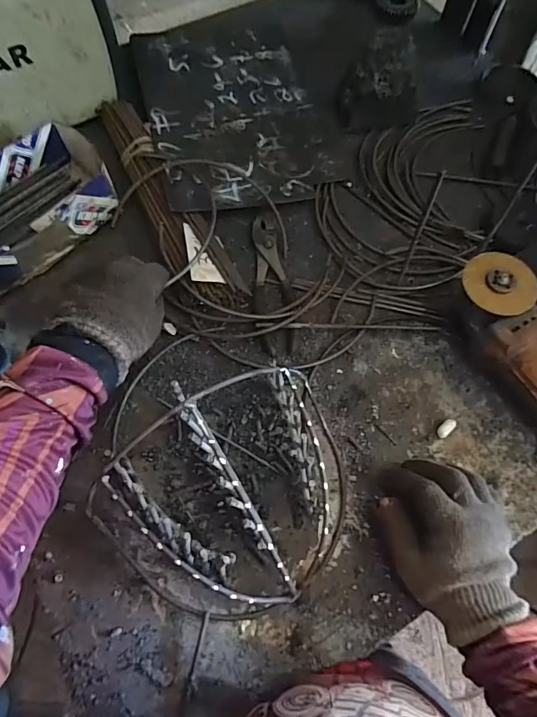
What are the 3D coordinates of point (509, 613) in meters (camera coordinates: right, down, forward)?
(0.199, 0.211, 0.368)

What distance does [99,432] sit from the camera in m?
0.47

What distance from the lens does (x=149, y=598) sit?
0.41 metres

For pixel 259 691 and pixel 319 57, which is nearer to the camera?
pixel 259 691

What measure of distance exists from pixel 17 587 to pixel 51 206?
0.47m

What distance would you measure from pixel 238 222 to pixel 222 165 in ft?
0.27

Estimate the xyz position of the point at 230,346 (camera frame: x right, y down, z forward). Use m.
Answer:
(-0.045, -0.014, 0.523)

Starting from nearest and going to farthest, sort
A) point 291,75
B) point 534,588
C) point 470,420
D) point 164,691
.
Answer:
1. point 164,691
2. point 470,420
3. point 291,75
4. point 534,588

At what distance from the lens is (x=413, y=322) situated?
0.54 meters

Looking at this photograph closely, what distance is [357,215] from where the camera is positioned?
0.61 m

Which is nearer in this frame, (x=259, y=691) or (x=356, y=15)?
(x=259, y=691)

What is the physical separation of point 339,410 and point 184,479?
183 millimetres

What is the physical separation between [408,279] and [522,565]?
1.09 metres

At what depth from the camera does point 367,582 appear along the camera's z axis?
0.42 m

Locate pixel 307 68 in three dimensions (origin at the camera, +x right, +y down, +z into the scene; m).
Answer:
(0.062, -0.464, 0.712)

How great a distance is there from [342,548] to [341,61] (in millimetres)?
720

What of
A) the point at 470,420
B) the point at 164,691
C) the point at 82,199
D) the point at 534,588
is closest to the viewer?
the point at 164,691

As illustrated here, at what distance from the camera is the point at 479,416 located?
0.49m

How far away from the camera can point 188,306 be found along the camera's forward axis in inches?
21.01

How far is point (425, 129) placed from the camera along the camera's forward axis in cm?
66.2

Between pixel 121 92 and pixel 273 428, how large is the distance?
0.54m

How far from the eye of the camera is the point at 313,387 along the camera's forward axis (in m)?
0.50

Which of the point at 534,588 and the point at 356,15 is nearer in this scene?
the point at 356,15
